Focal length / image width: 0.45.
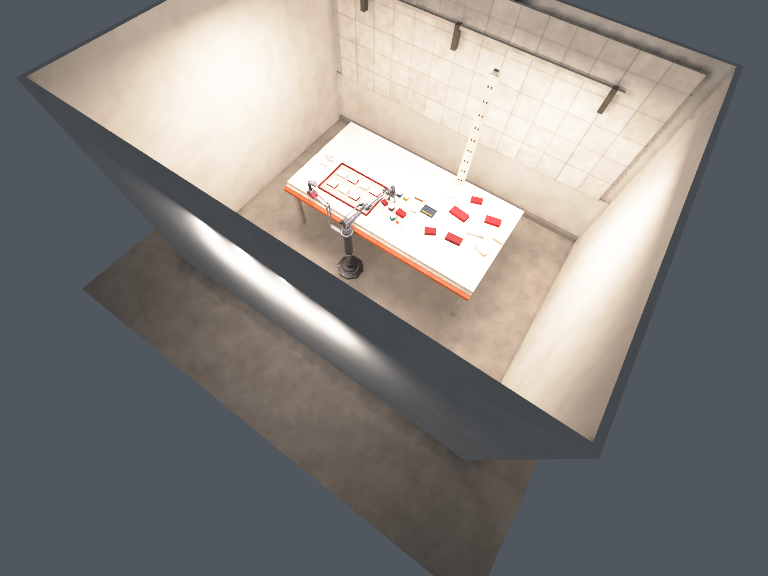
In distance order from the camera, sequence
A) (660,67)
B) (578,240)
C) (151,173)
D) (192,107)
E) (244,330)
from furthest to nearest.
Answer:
(578,240) > (244,330) > (192,107) > (660,67) > (151,173)

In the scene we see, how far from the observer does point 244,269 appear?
10.345 feet

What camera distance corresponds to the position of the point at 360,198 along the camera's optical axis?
4.58m

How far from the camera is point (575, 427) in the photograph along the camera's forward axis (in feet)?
6.44

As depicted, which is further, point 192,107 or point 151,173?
point 192,107

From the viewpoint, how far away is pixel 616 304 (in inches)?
96.51

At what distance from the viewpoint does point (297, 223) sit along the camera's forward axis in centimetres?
540.8

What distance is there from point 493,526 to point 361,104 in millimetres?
6131

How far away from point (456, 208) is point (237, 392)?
350.7 cm

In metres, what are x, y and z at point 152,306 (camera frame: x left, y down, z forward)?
(3.072, 0.245, 4.747)

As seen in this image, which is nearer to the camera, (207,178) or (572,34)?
(572,34)

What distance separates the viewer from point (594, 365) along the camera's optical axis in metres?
2.21

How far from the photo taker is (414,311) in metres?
4.84

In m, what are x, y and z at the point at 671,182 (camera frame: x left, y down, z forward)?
(-2.315, -0.849, 2.880)

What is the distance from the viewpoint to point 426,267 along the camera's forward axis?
423.1 cm

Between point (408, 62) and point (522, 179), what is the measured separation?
2.25 m

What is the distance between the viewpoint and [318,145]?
6.13 metres

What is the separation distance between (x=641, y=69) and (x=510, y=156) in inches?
67.71

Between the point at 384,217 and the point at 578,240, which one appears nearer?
the point at 384,217

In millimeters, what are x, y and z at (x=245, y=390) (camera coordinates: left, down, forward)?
(1672, 1237, 4318)

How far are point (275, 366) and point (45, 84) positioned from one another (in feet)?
10.93

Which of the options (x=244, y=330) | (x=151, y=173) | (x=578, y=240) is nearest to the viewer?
(x=151, y=173)

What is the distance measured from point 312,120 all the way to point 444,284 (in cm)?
367.7
